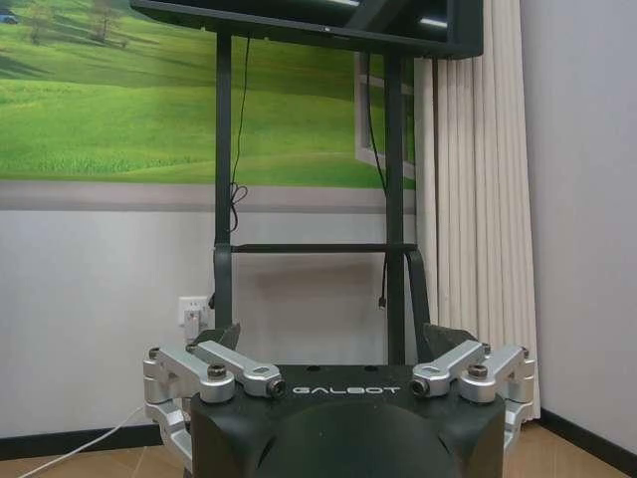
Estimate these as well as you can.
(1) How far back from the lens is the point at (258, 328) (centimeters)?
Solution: ~121.7 centimeters
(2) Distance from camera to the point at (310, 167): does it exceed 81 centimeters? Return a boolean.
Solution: True
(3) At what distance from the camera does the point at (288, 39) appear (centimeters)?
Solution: ~104.9 centimeters
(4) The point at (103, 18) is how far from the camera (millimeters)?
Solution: ~1129 millimeters
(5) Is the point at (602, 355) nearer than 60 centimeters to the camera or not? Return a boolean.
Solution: False
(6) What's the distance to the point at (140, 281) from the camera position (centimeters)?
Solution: ~114.8 centimeters
